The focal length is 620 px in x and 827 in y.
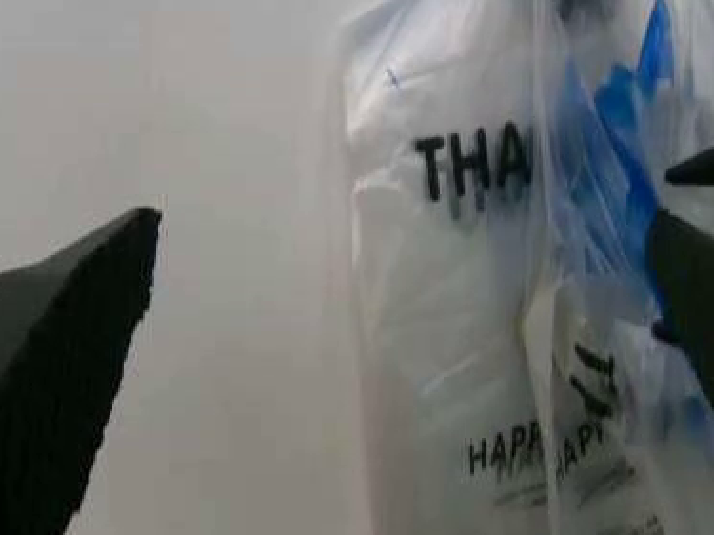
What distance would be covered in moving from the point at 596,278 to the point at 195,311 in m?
0.258

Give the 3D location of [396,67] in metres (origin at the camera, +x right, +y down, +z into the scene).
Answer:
(0.025, -0.092, 0.375)

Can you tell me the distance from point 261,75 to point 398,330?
14.7 cm

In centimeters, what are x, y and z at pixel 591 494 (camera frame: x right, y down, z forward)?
(15.2, 10.9, 40.5)

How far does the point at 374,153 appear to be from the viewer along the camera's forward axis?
1.225ft

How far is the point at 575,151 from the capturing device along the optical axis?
0.393 meters

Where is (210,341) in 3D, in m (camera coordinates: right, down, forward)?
(-0.094, 0.035, 0.400)

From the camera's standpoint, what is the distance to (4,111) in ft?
1.149

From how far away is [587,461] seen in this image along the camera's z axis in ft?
1.332

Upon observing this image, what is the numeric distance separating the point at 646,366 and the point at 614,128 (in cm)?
11.6

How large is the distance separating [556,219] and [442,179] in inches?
3.12

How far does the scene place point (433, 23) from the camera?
14.92 inches

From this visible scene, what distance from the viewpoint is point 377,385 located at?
1.249 ft

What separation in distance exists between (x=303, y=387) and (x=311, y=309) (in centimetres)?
4.1

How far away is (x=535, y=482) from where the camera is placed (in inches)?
15.78

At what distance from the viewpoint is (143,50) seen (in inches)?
14.32

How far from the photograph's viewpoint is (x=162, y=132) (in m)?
0.374

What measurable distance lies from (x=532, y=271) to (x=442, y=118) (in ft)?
0.308
